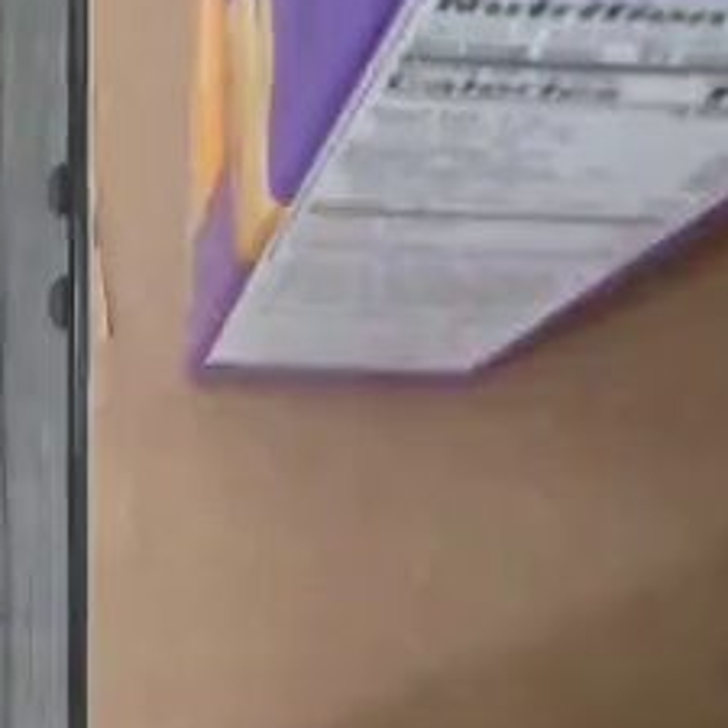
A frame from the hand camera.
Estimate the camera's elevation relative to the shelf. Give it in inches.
13.0in
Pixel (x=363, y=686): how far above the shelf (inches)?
0.0in
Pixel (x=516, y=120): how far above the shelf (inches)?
6.4in
